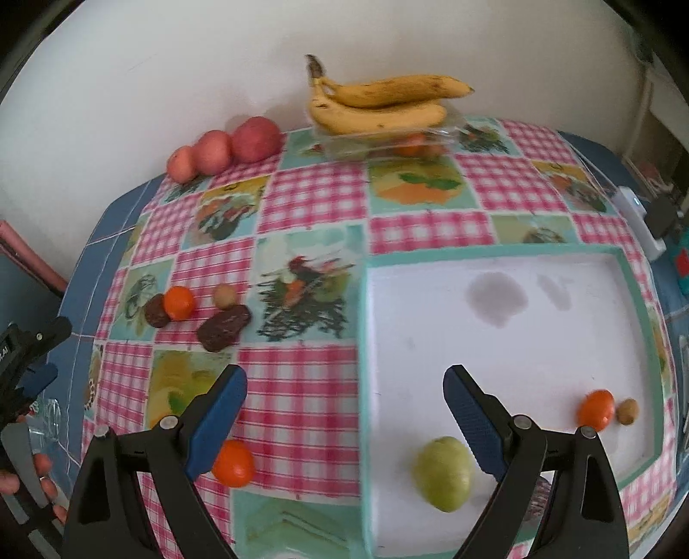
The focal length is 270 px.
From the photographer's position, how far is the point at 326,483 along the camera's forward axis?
0.518 feet

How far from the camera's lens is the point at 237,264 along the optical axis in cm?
26.4

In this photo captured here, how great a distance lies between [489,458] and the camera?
0.063 metres

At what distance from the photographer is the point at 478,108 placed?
32.1cm

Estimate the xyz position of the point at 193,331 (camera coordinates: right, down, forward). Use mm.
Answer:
(-153, 36, 238)

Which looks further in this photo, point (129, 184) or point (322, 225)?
point (129, 184)

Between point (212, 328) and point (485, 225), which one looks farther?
point (485, 225)

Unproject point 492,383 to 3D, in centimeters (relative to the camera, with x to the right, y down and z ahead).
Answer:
(11.1, 6.5, 16.7)

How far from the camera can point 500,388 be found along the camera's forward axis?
0.164 metres

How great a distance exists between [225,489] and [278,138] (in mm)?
445

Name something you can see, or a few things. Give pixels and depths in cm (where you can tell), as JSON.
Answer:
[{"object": "white power strip", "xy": [637, 219]}, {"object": "small tan fruit", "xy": [627, 411]}, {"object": "white tray", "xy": [620, 267]}, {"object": "green fruit", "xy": [443, 472], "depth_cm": 11.9}]

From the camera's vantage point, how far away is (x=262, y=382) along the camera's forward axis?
0.204m

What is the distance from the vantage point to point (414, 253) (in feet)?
0.655

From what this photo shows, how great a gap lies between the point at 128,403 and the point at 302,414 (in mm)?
222

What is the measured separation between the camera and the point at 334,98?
258 millimetres

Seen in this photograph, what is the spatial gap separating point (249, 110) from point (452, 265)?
1.371ft

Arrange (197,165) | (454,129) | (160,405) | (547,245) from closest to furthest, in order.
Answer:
(547,245), (160,405), (454,129), (197,165)

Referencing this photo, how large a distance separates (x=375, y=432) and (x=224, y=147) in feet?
1.398
